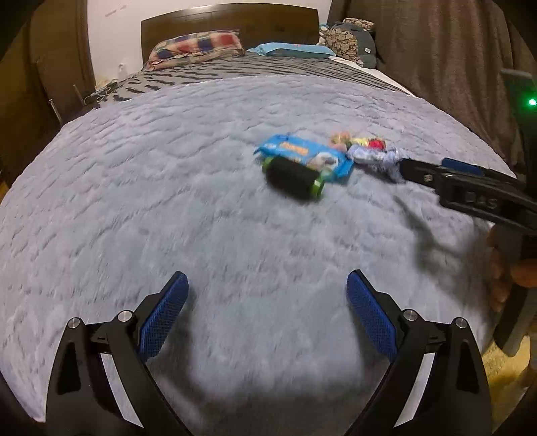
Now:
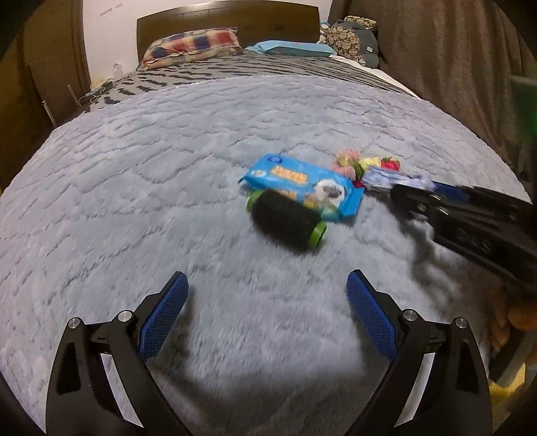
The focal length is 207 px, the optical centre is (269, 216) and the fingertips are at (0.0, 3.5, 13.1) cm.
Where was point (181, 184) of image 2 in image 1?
[204, 158]
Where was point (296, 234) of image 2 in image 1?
[301, 184]
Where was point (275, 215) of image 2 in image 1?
[285, 172]
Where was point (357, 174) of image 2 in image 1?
[347, 149]
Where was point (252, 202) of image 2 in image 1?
[266, 164]
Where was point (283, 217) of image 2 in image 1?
[290, 174]
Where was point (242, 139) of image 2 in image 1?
[253, 125]
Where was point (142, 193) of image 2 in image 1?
[169, 165]
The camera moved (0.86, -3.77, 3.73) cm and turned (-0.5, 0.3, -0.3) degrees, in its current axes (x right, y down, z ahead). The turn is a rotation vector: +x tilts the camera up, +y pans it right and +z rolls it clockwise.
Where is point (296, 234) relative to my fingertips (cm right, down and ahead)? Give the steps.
Match in image 1: (301, 184)
Lens distortion: small
Without the rotation = (301, 184) rotated by (0.5, -0.3, 0.3) degrees = (300, 182)
Parallax in y = 182 - 234 = -52 px
Pixels from centre = 182 - 216 = -34 px
Depth = (focal length * move down - pixels from centre * move ahead) / parallax = (207 * (-3.77) - (-34) * 3.73) / (-52) = (-780.39 - (-126.82)) / (-52) = -653.57 / (-52) = 12.6 cm
Right of the camera = (x - centre x) * depth / focal length = (296 - 269) * 12.6 / 207 = 1.6 cm
Down from the camera = (y - centre y) * depth / focal length = (234 - 216) * 12.6 / 207 = 1.1 cm
Offset = (right, down, depth) - fingertips = (1.6, 1.1, 12.6) - (0.0, 3.5, 13.1) = (1.6, -2.4, -0.5) cm
Is that point where the fingertips would close? no
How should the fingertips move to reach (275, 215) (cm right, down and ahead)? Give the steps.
Match in image 1: (285, 172)
Lens distortion: small
Without the rotation = (285, 172) rotated by (0.5, -0.3, 0.3) degrees = (284, 170)
Parallax in y = 170 - 215 = -45 px
Pixels from centre = 170 - 216 = -46 px
Depth = (focal length * move down - pixels from centre * move ahead) / parallax = (207 * (-3.77) - (-46) * 3.73) / (-45) = (-780.39 - (-171.58)) / (-45) = -608.81 / (-45) = 13.5 cm
Right of the camera = (x - centre x) * depth / focal length = (275 - 269) * 13.5 / 207 = 0.4 cm
Down from the camera = (y - centre y) * depth / focal length = (215 - 216) * 13.5 / 207 = -0.1 cm
Offset = (right, down, depth) - fingertips = (0.4, -0.1, 13.5) - (0.0, 3.5, 13.1) = (0.4, -3.6, 0.4) cm
Is that point where the fingertips would close? no
